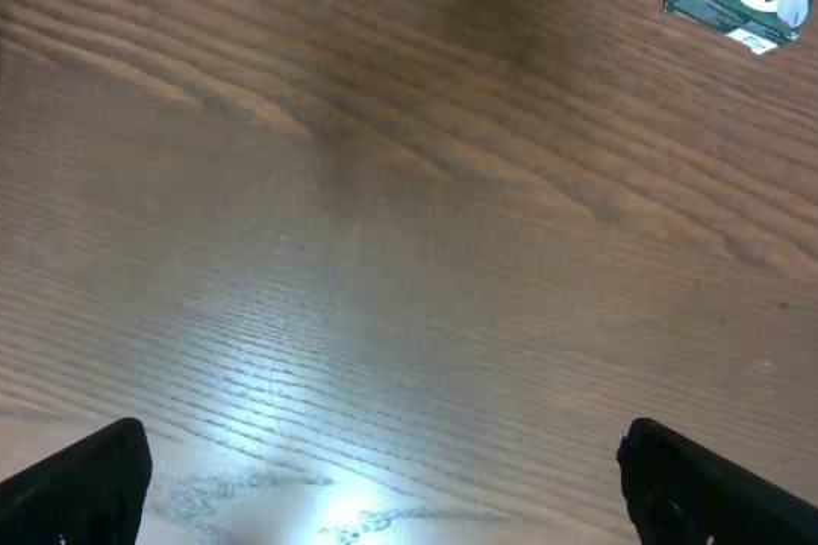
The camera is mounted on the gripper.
(1) Does the TCP fall short of the green packet after 40 cm along its heading?
Solution: nope
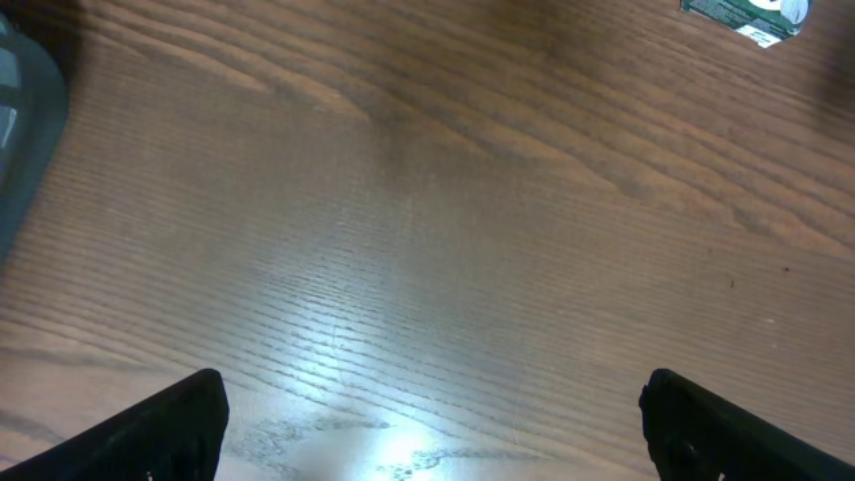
(2) Does the TCP fall short of the green packet after 9.3 cm along its heading?
Solution: yep
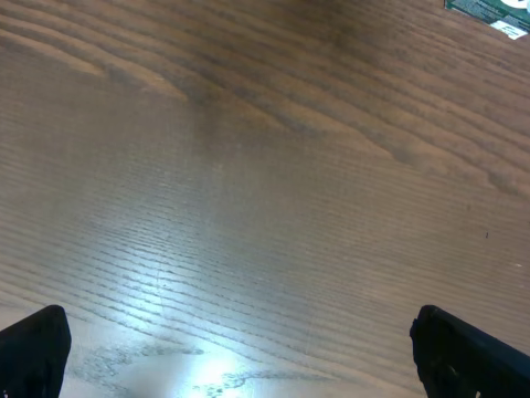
(3) Does the TCP fall short of the green packet after 13 cm along its heading?
Solution: yep
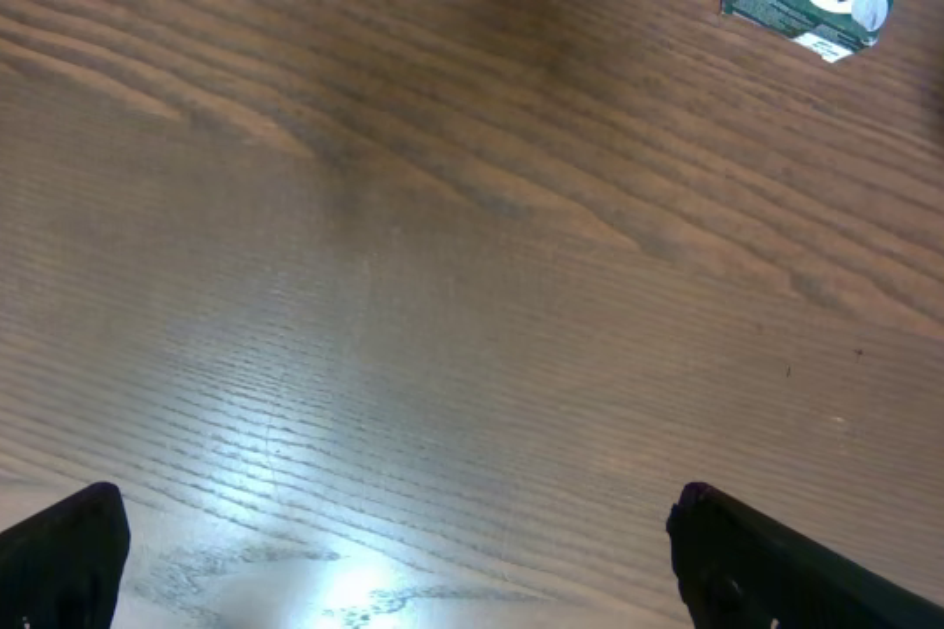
(4) Does the TCP fall short of the green packet after 16 cm along its heading?
Solution: yep
